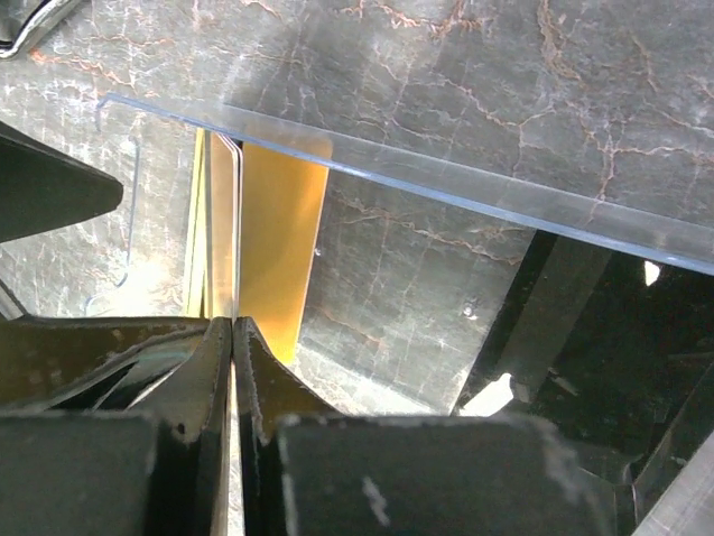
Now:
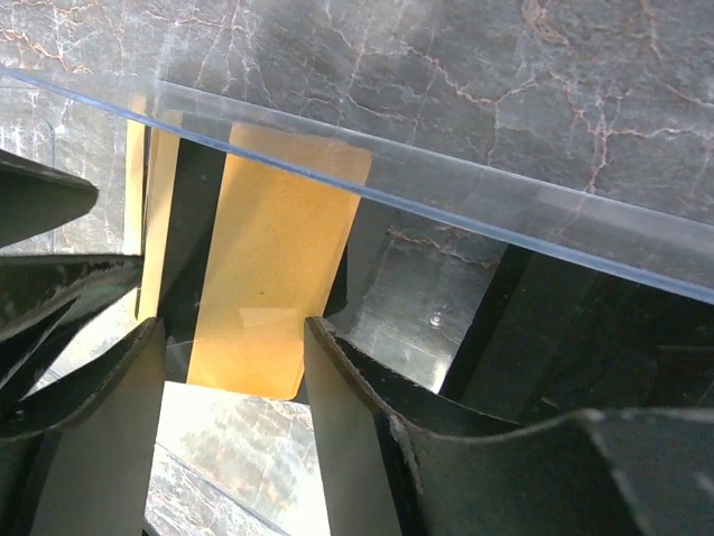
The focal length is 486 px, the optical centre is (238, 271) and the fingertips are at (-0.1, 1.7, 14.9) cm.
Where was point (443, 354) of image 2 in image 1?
[473, 341]
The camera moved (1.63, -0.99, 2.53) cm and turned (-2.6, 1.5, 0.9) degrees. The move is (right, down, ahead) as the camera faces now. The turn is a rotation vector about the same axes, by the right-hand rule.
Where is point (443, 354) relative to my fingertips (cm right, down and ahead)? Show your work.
Match in image 1: (473, 341)
Lens distortion: small
With the camera's turn undone = (473, 341) rotated by (2.6, -1.5, -0.9) degrees = (457, 314)
Disparity in y = 314 - 354 = -40 px
Pixels from centre = 314 - 271 = 43 px
Depth = (focal length * move down - pixels from centre * move ahead) / disparity = (486 * (-0.99) - 43 * 2.53) / (-40) = (-481.14 - 108.79) / (-40) = -589.93 / (-40) = 14.7 cm
Right of the camera = (x - centre x) * depth / focal length = (443 - 238) * 14.7 / 486 = 6.2 cm
Down from the camera = (y - centre y) * depth / focal length = (354 - 271) * 14.7 / 486 = 2.5 cm
From the fingertips = (right, down, depth) - fingertips = (6.2, 2.5, 14.7) - (-0.1, 1.7, 14.9) = (6.3, 0.8, -0.2) cm
If I closed now, would that point be between the fingertips? no
